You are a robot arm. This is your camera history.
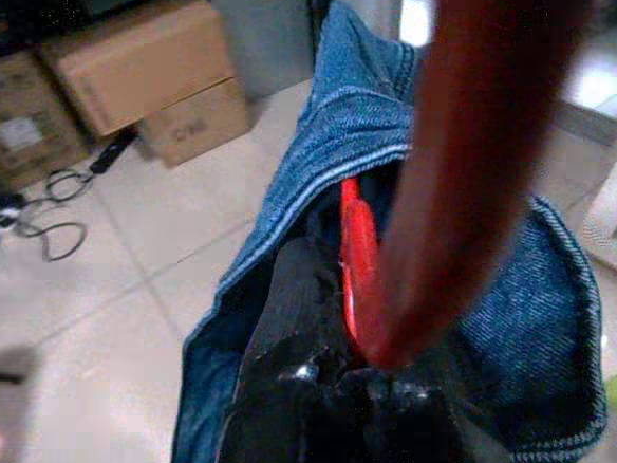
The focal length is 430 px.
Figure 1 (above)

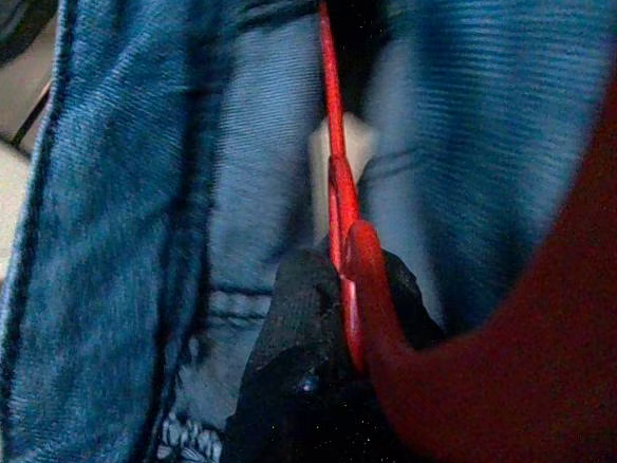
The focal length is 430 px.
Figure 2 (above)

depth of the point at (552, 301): 2 in
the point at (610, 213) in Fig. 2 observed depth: 2 in
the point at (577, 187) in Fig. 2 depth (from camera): 3 in
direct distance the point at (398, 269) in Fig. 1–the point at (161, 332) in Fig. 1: 37 in
